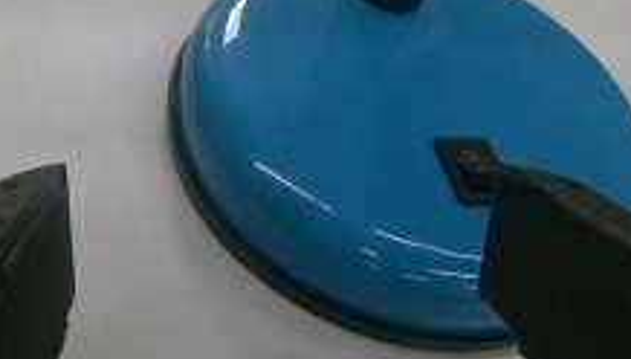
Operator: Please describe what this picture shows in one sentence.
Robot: Two dark gripper jaws are positioned around the edge of a glossy blue, rounded object with a black switch and a dark rim, which rests on a pale surface.
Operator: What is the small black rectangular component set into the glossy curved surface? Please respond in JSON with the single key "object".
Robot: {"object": "rocker switch"}
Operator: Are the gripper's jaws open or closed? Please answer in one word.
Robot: Open
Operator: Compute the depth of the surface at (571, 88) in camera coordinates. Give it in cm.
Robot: 19.9 centimeters
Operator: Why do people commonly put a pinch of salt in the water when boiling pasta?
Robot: To season the pasta
